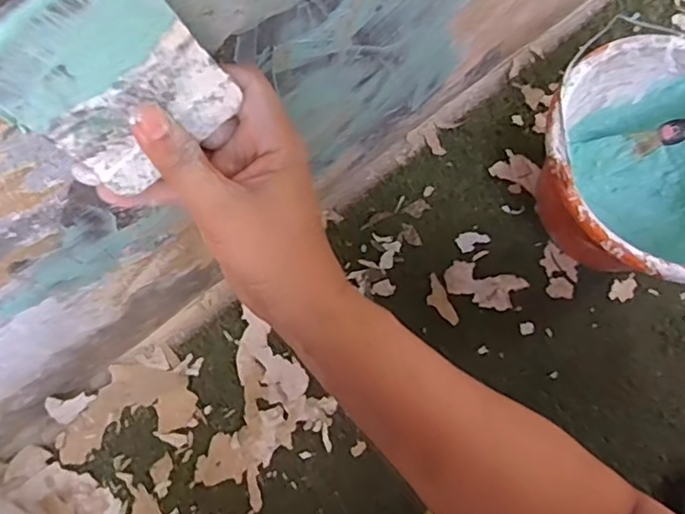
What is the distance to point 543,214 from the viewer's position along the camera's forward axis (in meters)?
0.693

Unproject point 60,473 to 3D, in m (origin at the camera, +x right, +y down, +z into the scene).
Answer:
(-0.283, 0.216, 0.616)

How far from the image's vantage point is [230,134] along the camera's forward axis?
0.312m

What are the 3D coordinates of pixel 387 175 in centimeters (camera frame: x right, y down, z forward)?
(5.3, -9.7, 70.7)

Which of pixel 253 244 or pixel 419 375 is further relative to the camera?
pixel 419 375

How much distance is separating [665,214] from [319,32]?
506 mm

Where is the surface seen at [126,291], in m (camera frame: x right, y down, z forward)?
(-0.184, 0.028, 0.514)

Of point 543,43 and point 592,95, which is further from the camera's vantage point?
point 543,43

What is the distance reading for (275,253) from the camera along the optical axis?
0.975 feet

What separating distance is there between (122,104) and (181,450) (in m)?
0.450

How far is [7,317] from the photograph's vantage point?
1.370 feet

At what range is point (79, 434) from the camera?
2.060ft

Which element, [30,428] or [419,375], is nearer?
[419,375]

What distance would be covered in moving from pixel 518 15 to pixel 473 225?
0.764 ft

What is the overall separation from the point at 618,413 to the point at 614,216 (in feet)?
0.725

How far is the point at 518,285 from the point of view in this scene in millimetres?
677

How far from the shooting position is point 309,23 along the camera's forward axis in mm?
362

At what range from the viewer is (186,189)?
285 millimetres

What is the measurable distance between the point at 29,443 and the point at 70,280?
0.287m

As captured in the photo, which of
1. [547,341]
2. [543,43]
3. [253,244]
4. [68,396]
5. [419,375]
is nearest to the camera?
[253,244]

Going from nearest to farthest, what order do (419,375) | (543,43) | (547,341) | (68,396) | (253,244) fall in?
(253,244) → (419,375) → (68,396) → (547,341) → (543,43)

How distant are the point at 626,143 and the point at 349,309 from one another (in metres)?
0.495

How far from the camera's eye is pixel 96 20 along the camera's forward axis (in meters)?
0.237
